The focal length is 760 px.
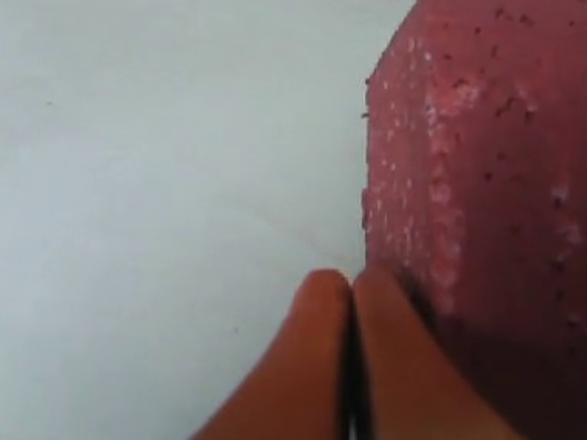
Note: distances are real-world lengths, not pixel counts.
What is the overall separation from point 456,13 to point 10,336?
0.389ft

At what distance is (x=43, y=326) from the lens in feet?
0.565

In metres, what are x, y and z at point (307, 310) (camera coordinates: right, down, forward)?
(0.002, 0.012, 0.103)

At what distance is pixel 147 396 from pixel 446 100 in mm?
103

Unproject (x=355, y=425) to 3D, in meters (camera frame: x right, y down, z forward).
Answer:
(0.009, 0.028, 0.107)

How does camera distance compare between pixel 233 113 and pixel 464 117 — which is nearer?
pixel 464 117

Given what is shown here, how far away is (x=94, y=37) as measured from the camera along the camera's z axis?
17.3 centimetres

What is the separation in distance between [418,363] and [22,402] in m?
0.112

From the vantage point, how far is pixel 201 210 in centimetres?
17.6

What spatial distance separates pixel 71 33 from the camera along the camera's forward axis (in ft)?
0.565

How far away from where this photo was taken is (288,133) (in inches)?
7.02

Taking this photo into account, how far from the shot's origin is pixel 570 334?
0.336 ft

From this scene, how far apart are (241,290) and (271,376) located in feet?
0.294

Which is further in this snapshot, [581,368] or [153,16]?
[153,16]

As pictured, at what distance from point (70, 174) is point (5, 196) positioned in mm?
14

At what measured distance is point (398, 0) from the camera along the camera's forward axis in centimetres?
18.1

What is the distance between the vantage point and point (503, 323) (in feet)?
0.336

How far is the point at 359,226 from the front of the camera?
180mm

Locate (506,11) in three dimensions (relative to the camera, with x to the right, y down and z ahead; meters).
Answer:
(0.032, -0.031, 0.109)

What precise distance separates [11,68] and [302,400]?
0.121 meters

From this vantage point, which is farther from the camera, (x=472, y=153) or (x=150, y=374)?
(x=150, y=374)
